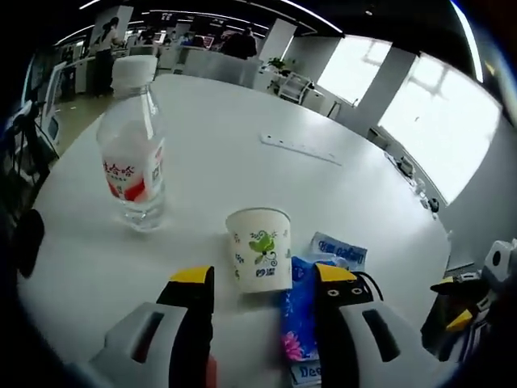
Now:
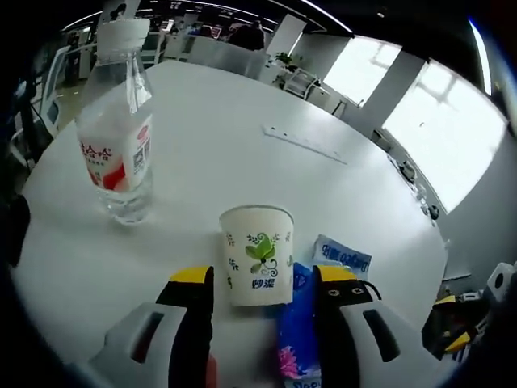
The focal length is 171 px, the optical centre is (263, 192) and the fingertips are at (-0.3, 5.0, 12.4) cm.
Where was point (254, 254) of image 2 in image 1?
[257, 248]
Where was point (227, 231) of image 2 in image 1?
[233, 231]
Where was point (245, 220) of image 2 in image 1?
[248, 221]
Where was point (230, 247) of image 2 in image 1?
[236, 244]
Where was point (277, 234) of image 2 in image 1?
[275, 231]
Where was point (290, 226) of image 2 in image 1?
[287, 224]
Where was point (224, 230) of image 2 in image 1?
[230, 231]
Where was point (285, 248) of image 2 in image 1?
[283, 243]
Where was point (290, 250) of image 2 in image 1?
[288, 245]
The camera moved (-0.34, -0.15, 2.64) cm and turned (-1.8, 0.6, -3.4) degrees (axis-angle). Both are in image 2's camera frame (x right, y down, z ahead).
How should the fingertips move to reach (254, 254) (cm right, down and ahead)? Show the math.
In image 1: (257, 248)
Lens distortion: too large to triangulate
Estimated depth ≈ 12.1 cm
Right of the camera ≈ -0.7 cm
Down from the camera ≈ 4.6 cm
From the fingertips = (right, down, depth) - fingertips = (-0.7, 4.6, 12.1) - (-0.3, 5.0, 12.4) = (-0.4, -0.4, -0.3) cm
Would the fingertips close on that exact spot? yes
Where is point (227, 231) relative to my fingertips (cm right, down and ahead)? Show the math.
In image 1: (233, 231)
Lens distortion: small
Without the rotation = (233, 231) rotated by (1.8, -0.6, 3.4) degrees = (229, 224)
Parallax in y = 224 - 231 = -7 px, too small to triangulate
Estimated depth ≈ 13.8 cm
Right of the camera = (x - centre x) * depth / focal length = (227 - 263) * 13.8 / 171 = -2.9 cm
Down from the camera = (y - centre y) * depth / focal length = (231 - 192) * 13.8 / 171 = 3.1 cm
From the fingertips = (right, down, depth) - fingertips = (-2.9, 3.1, 13.8) - (-0.3, 5.0, 12.4) = (-2.6, -1.9, 1.4) cm
Would the fingertips close on that exact spot? no
